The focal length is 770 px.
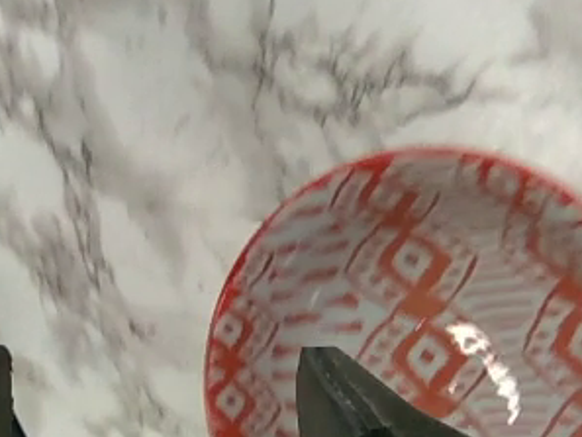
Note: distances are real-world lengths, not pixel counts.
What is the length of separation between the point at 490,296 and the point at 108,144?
0.184m

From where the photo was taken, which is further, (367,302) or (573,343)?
(367,302)

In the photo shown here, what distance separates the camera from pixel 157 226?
0.316 metres

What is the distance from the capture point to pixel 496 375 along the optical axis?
23.3cm

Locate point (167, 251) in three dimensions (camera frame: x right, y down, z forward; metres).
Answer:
(-0.050, 0.014, 0.310)

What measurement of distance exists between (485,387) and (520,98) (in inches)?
3.64

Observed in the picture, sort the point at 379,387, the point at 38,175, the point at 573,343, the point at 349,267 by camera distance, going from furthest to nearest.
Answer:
1. the point at 38,175
2. the point at 349,267
3. the point at 573,343
4. the point at 379,387

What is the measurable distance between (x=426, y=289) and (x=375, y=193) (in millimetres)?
39

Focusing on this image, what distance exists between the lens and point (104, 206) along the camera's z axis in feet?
1.089

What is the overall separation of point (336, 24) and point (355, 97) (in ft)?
0.103

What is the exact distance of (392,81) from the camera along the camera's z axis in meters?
0.281

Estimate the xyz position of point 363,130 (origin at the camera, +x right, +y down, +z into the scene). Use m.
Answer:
(0.025, -0.031, 0.282)

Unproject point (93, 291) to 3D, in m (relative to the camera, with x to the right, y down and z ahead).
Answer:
(-0.085, 0.031, 0.324)

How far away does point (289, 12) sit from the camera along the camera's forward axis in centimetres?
30.9

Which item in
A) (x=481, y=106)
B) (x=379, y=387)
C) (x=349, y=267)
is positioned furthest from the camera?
(x=481, y=106)

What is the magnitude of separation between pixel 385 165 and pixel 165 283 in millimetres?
127

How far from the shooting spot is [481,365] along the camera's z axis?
0.235 m

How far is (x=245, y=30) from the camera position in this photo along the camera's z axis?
31.7 centimetres

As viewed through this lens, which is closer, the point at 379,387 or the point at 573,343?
the point at 379,387

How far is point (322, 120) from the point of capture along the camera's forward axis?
11.45 inches

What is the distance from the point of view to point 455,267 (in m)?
0.236
